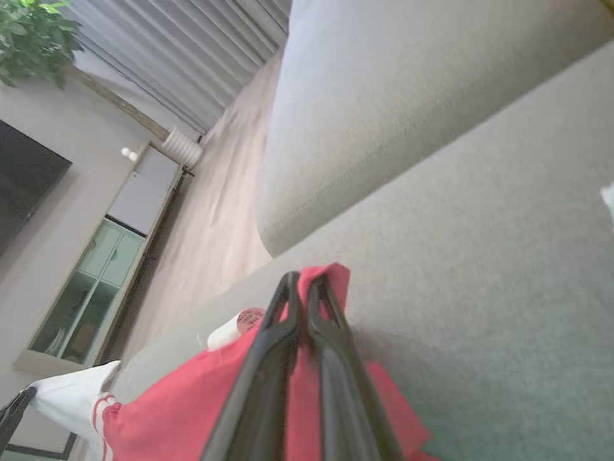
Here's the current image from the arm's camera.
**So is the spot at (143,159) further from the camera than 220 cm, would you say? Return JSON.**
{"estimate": true}

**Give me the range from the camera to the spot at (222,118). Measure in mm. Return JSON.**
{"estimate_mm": 3498}

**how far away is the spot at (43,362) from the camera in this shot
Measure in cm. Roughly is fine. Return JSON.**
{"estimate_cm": 166}

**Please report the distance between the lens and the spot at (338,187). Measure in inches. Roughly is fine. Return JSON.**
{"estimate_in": 18}

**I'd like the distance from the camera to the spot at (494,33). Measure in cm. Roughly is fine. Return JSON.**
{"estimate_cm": 36}

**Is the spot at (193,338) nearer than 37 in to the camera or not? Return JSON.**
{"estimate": true}

